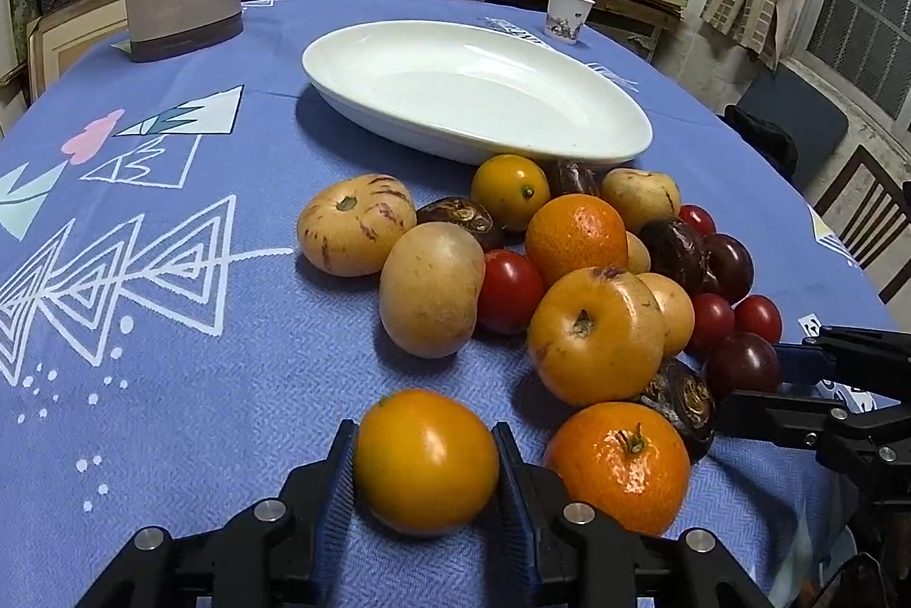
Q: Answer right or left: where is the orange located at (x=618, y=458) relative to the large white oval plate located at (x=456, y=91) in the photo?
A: Right
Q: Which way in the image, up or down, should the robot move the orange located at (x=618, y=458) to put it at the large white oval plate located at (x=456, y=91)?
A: Up
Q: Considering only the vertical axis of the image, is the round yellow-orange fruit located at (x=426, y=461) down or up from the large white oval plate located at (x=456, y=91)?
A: Down
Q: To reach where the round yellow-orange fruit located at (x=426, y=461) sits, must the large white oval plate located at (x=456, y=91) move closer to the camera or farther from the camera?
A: Closer
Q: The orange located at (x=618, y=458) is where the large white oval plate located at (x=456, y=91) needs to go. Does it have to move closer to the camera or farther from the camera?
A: Closer
